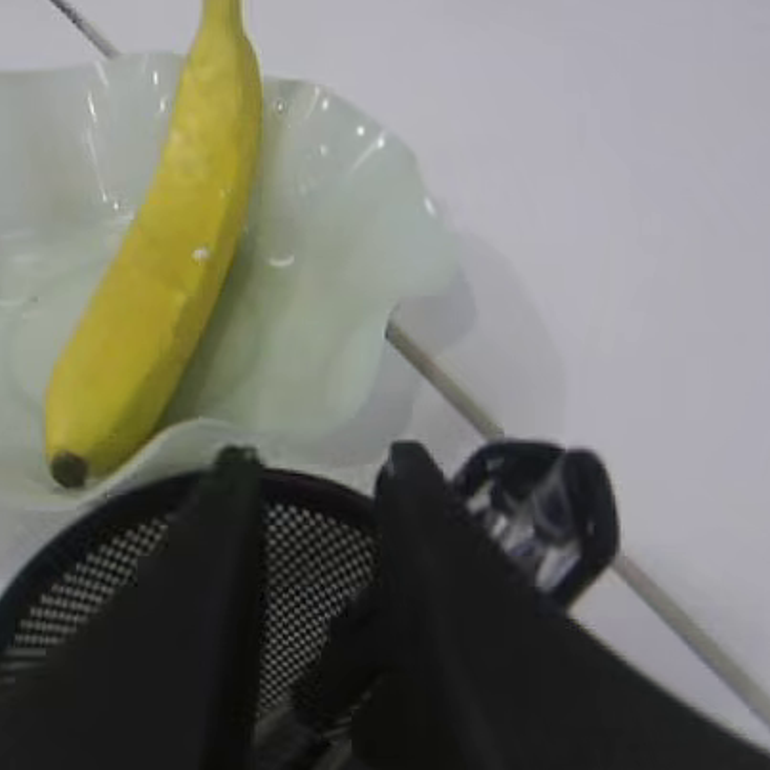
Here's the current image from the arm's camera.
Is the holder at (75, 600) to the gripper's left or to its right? left
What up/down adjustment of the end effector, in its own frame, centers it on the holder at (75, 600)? down by 5.1 cm
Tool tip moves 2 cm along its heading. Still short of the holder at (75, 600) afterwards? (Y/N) Y
